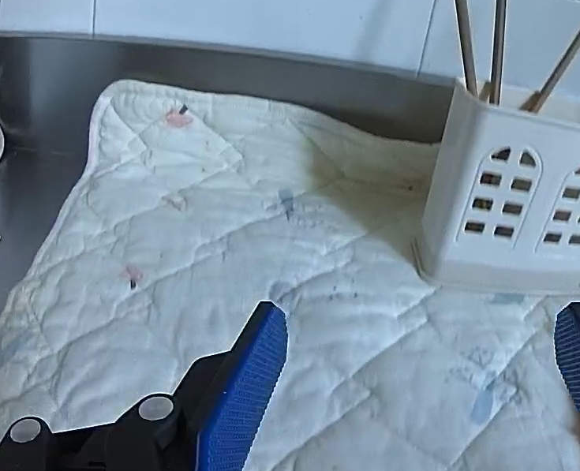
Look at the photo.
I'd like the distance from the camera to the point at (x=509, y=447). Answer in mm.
229
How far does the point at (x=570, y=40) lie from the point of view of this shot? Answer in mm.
389
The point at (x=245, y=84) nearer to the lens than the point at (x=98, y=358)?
No.
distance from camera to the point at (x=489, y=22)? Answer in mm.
392
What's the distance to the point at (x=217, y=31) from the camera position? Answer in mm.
427
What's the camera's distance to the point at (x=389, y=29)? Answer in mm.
410
